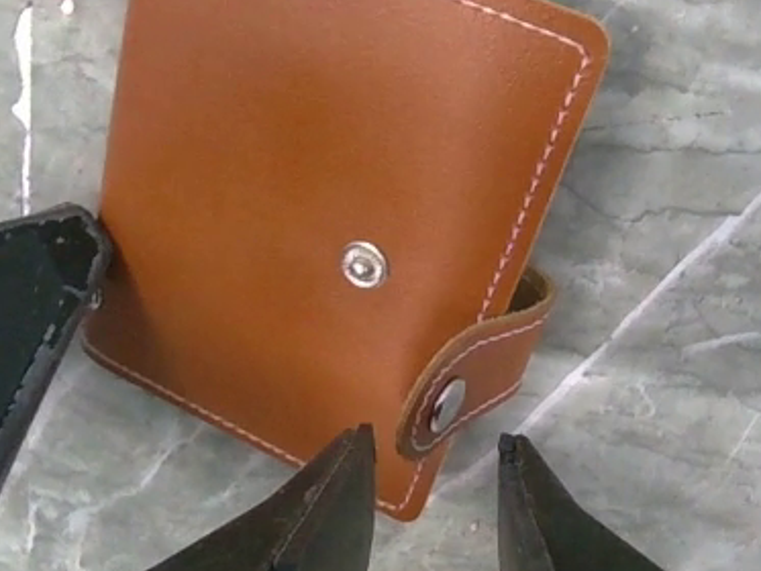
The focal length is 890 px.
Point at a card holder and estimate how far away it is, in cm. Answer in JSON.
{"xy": [356, 86], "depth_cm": 14.0}
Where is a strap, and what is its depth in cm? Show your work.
Pixel: (470, 380)
Endpoints: (399, 445), (554, 298)
Size in the image = sqrt((554 - 399)**2 + (445 - 298)**2) = 214 px
Real size ~ 3.8 cm
Distance from the camera = focal length * real size / size in the image = 890 * 3.8 / 214 = 15.8 cm
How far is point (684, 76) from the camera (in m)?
0.146
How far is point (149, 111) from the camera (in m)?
0.154
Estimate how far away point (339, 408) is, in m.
0.172
